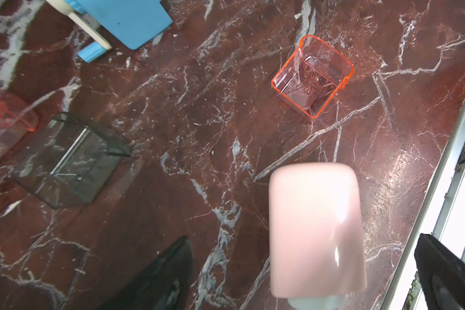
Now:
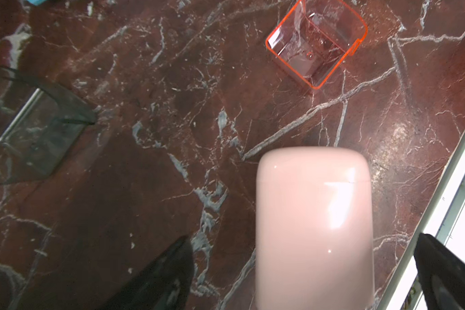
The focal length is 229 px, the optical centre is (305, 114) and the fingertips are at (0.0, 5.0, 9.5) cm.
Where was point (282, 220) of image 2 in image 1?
[290, 220]
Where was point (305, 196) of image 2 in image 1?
[307, 200]
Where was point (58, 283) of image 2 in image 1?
[94, 299]
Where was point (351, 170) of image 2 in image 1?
[345, 178]
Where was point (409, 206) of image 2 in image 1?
[401, 217]
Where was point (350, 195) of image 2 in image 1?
[346, 199]
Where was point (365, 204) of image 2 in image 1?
[355, 205]
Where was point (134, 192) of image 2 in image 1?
[161, 213]
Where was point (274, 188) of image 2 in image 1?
[282, 195]
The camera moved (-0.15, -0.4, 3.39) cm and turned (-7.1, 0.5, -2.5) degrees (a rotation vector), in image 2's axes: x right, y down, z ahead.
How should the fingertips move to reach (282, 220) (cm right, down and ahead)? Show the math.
Match in image 1: (290, 220)
Lens distortion: small
Without the rotation = (290, 220) rotated by (7.1, -0.5, 2.5) degrees = (285, 187)
Parallax in y = 187 - 220 = -33 px
Pixels from centre = 187 - 114 = 73 px
Depth = (focal length · move down - pixels from centre · move ahead) / parallax = (229 · (-0.4) - 73 · 3.39) / (-33) = (-91.6 - 247.47) / (-33) = -339.07 / (-33) = 10.3 cm
Right of the camera ≈ -1.0 cm
Down from the camera ≈ 4.5 cm
From the fingertips = (right, down, depth) - fingertips = (-1.0, 4.5, 10.3) - (0.0, 5.0, 9.5) = (-1.0, -0.5, 0.8) cm
Between the fingers? maybe
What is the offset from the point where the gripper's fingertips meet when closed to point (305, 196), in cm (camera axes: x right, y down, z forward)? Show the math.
Match in image 1: (307, 200)
Lens distortion: small
Without the rotation = (307, 200) rotated by (7.1, -0.5, 2.5) degrees = (302, 169)
Parallax in y = 169 - 196 = -27 px
Pixels from centre = 169 - 114 = 55 px
Depth = (focal length · move down - pixels from centre · move ahead) / parallax = (229 · (-0.4) - 55 · 3.39) / (-27) = (-91.6 - 186.45) / (-27) = -278.05 / (-27) = 10.3 cm
Right of the camera ≈ 0.0 cm
Down from the camera ≈ 3.5 cm
From the fingertips = (right, down, depth) - fingertips = (0.0, 3.5, 10.3) - (0.0, 5.0, 9.5) = (0.0, -1.5, 0.8) cm
Between the fingers? maybe
